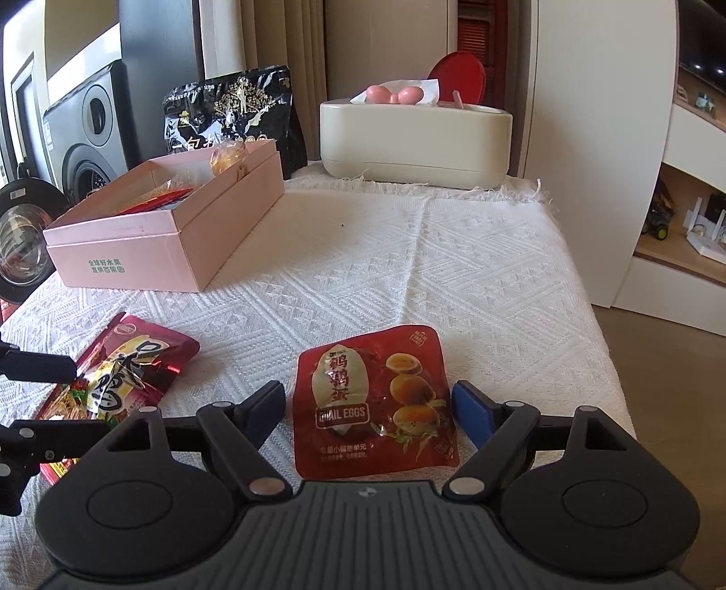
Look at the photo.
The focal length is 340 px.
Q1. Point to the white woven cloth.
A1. (454, 254)

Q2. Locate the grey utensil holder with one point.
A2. Not visible

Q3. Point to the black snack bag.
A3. (232, 123)

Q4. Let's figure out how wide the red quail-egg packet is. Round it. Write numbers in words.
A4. Seven centimetres

